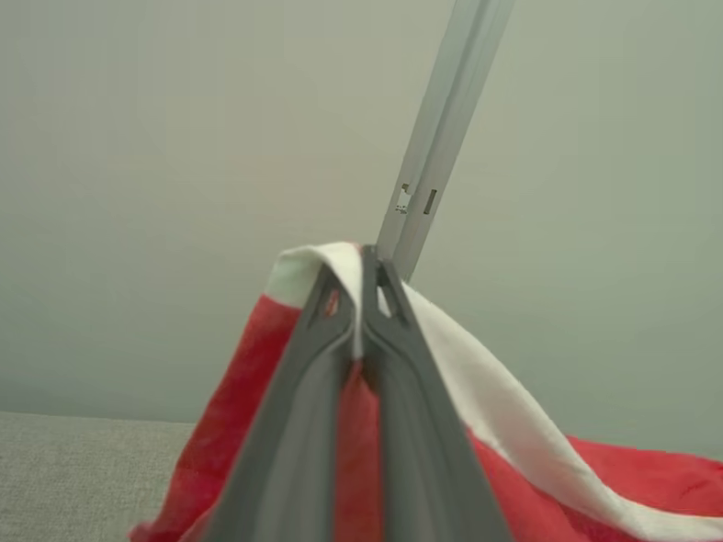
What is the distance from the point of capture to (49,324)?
0.518m

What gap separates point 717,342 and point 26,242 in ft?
3.758

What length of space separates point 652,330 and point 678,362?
0.124m

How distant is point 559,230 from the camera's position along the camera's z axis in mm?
671

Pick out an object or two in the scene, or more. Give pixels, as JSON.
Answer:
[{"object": "garment", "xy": [490, 471]}]

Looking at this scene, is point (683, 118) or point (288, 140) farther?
point (683, 118)

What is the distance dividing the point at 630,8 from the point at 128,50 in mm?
605

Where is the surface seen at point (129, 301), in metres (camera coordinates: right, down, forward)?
(-0.281, 0.037, 0.534)

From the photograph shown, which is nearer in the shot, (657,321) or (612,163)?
(612,163)

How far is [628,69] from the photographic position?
1.928 feet

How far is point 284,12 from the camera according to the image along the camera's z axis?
0.440m

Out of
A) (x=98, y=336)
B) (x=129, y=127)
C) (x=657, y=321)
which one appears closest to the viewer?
(x=129, y=127)

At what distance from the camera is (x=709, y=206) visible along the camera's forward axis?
728mm

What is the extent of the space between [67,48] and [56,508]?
0.405 m

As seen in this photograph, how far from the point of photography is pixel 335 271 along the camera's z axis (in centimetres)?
9.0

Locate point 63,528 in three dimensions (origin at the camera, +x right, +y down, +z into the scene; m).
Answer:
(-0.141, 0.122, 0.209)

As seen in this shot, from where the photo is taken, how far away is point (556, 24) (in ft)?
1.753

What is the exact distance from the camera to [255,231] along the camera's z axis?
0.538 meters
